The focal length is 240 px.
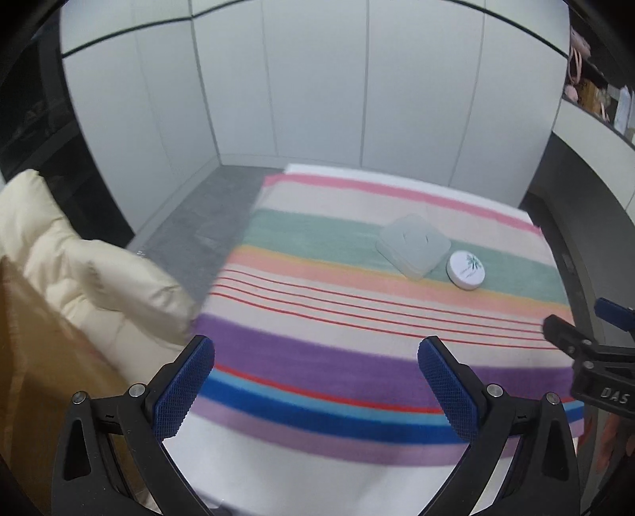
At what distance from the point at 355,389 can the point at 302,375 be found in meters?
0.05

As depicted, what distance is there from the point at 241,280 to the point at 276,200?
163 millimetres

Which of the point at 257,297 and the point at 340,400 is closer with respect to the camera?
the point at 340,400

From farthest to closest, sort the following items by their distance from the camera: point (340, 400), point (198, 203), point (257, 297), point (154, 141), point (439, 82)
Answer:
1. point (198, 203)
2. point (154, 141)
3. point (439, 82)
4. point (257, 297)
5. point (340, 400)

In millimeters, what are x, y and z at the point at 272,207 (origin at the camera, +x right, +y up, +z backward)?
(-69, 97, -378)

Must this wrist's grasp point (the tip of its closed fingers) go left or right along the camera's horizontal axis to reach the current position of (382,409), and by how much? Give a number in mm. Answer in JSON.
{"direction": "right", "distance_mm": 64}

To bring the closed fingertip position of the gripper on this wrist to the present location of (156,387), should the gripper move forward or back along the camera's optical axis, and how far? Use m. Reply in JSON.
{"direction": "back", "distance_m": 0.067}

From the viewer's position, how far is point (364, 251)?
317mm

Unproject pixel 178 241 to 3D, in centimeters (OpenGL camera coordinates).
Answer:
(-63.2, 12.4, -100.0)

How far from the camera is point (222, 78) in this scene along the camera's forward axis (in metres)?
0.93

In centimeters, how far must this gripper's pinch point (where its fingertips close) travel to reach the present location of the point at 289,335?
12.6

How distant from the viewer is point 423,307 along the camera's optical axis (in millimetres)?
263

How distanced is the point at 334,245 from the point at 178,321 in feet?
0.72

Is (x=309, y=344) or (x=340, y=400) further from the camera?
(x=309, y=344)

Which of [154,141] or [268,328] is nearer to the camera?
[268,328]

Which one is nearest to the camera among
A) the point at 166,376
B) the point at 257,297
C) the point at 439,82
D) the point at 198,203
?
the point at 166,376

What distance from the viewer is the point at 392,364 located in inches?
8.86

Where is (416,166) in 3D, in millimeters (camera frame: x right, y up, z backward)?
(496, 498, -1051)

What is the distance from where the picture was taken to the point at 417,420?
186 mm

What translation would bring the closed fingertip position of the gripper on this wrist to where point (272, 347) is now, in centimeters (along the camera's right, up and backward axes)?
(-4.4, -4.7, -11.0)

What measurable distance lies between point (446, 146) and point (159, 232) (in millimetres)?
1453

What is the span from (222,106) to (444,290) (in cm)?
140.4

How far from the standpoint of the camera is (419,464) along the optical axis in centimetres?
15.8

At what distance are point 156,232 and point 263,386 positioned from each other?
3.815ft

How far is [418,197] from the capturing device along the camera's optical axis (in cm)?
39.3

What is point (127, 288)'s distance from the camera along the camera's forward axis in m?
0.23

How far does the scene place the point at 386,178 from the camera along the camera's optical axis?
429mm
